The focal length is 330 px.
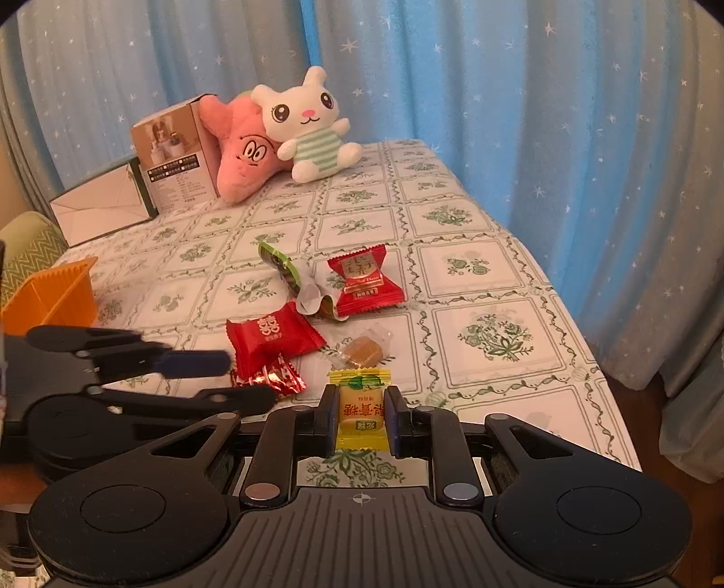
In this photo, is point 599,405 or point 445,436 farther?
point 599,405

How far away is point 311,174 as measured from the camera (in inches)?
18.45

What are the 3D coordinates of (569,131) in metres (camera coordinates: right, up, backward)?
(0.428, 0.372, -0.525)

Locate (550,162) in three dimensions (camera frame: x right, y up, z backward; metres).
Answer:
(0.414, 0.328, -0.601)

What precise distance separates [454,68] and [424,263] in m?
0.538

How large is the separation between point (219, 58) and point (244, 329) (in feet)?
2.522

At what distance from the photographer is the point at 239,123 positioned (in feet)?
1.533

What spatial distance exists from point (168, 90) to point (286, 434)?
1.023 meters

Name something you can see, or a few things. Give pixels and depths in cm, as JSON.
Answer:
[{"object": "flat box", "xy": [104, 208], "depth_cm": 49.9}, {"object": "white bunny plush", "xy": [312, 127], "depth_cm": 44.6}, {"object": "green wrapper", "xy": [290, 276], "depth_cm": 28.1}, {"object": "red square packet", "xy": [367, 281], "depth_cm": 25.9}, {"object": "pink plush", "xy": [245, 154], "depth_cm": 48.3}, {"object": "red double-happiness packet", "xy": [272, 339], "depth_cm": 22.9}]

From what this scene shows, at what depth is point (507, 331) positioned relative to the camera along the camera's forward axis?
23.2cm

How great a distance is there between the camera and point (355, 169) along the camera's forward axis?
52.0 cm

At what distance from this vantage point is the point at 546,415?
17.8 centimetres

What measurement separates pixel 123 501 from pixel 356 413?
9.8 centimetres

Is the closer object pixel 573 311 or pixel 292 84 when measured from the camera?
pixel 292 84

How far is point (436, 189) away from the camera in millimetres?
408

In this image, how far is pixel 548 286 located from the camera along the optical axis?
25.9cm

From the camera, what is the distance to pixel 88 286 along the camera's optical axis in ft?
1.004
